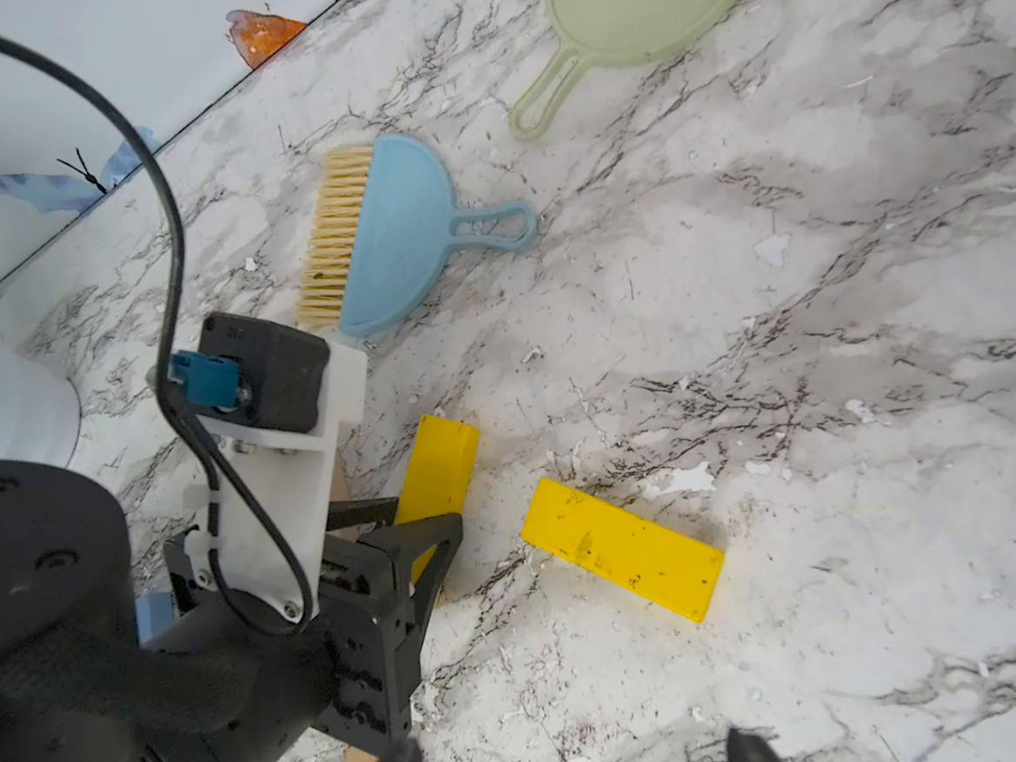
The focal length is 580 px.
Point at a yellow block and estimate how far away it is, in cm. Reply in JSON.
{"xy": [627, 549], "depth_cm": 25.7}
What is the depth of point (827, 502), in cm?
24.5
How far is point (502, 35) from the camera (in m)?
0.353
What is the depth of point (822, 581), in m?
0.240
